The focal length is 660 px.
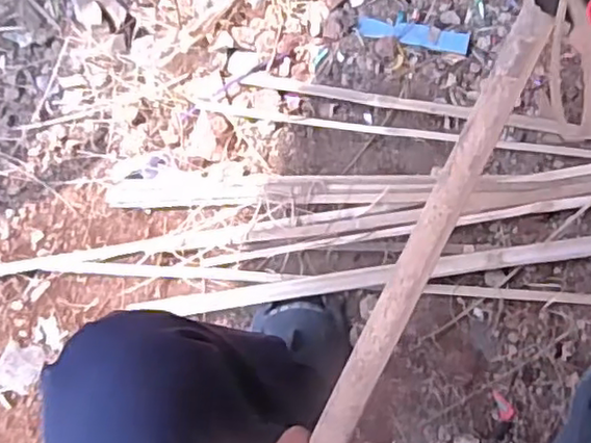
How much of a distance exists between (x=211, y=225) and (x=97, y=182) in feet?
0.734

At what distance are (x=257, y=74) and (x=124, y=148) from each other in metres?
0.246

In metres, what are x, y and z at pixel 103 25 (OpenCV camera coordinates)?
(-0.326, -0.341, 1.175)

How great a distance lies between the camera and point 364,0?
44.35 inches

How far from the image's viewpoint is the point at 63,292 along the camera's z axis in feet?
3.508

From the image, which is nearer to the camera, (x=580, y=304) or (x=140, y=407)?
(x=140, y=407)

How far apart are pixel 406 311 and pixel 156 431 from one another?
20.1 centimetres

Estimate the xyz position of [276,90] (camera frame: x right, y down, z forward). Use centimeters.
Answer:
(-2.9, -21.6, 109.3)

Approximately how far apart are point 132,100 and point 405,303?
2.878 feet

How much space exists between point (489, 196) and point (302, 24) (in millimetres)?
439

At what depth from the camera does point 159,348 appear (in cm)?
46.6

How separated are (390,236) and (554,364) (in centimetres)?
29.0

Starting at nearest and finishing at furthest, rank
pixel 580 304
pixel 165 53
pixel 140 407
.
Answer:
1. pixel 140 407
2. pixel 580 304
3. pixel 165 53

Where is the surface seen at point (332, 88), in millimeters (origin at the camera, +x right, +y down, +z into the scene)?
(64, -223, 1097)

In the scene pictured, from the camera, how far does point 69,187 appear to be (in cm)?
112.7

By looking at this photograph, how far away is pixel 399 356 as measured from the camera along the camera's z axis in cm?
93.6

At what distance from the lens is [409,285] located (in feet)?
1.108

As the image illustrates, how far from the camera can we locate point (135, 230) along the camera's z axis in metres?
1.081

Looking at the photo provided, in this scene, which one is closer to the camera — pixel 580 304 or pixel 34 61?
pixel 580 304

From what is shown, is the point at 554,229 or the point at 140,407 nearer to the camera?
the point at 140,407

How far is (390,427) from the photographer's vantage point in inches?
35.42

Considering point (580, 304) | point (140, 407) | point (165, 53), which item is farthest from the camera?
point (165, 53)

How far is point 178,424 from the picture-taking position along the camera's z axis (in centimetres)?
45.3
